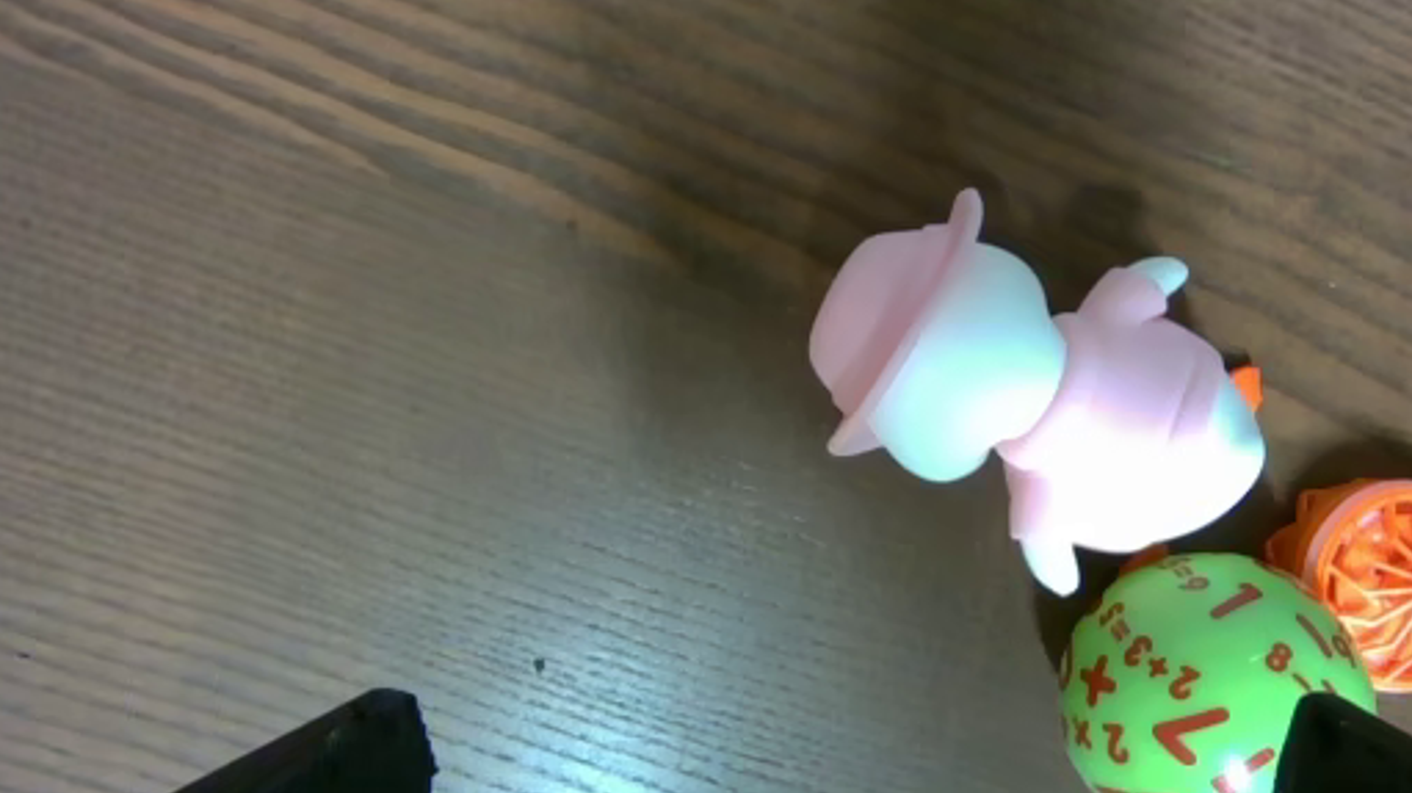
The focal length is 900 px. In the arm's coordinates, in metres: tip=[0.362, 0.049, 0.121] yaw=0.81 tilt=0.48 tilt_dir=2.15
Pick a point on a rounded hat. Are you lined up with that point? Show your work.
Rounded hat: pixel (882, 310)
Going straight down, the gripper lands at: (771, 564)
Gap right in the image ≈ 0.020 m
Gap up in the image ≈ 0.058 m
Image right, in the arm's axes = (cos(yaw), sin(yaw)) = (cos(0.81), sin(0.81)) = (0.689, 0.724)
Image up, in the arm's axes = (-sin(yaw), cos(yaw)) = (-0.724, 0.689)
Move = gap right * image right + gap up * image up = 0.020 * (0.689, 0.724) + 0.058 * (-0.724, 0.689) = (-0.028, 0.054) m
Goal = tip + move = (0.362, 0.049) + (-0.028, 0.054) = (0.334, 0.103) m
Length of the move = sqrt((-0.028)^2 + 0.054^2) = 0.061 m
Lined up (within 0.02 m)? 0.061 >= 0.02, so no
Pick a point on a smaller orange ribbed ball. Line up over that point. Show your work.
Smaller orange ribbed ball: pixel (1399, 576)
Going straight down, the gripper lands at: (771, 564)
Gap right in the image ≈ 0.149 m
Gap up in the image ≈ 0.000 m
Image right, in the arm's axes = (cos(yaw), sin(yaw)) = (cos(0.81), sin(0.81)) = (0.689, 0.724)
Image up, in the arm's axes = (-sin(yaw), cos(yaw)) = (-0.724, 0.689)
Move = gap right * image right + gap up * image up = 0.149 * (0.689, 0.724) + 0.000 * (-0.724, 0.689) = (0.103, 0.108) m
Goal = tip + move = (0.362, 0.049) + (0.103, 0.108) = (0.465, 0.157) m
Length of the move = sqrt(0.103^2 + 0.108^2) = 0.149 m
Lined up before the move (within 0.02 m)? 0.149 >= 0.02, so no
